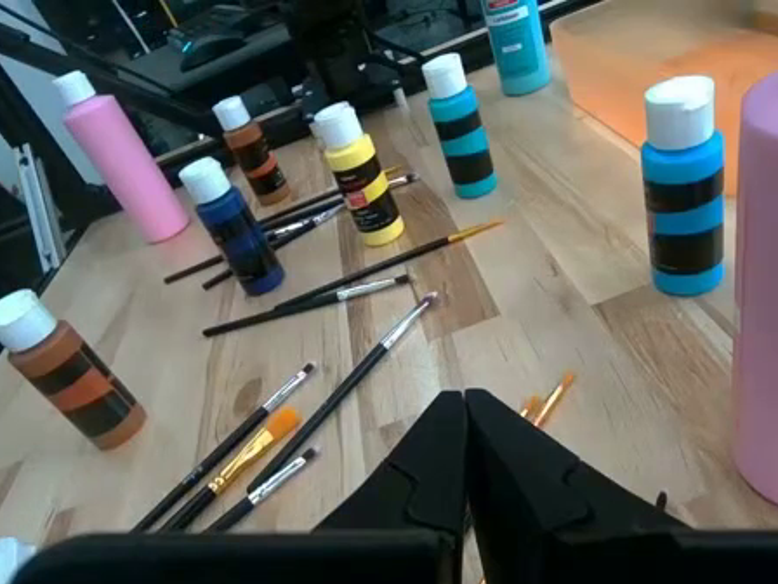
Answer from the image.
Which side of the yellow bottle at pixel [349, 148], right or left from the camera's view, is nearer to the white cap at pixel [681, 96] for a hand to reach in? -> right
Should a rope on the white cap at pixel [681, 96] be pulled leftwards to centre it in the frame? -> yes
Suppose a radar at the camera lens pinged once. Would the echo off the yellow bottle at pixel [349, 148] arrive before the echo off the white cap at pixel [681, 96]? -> no
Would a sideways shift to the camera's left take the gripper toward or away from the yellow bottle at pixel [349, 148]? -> toward
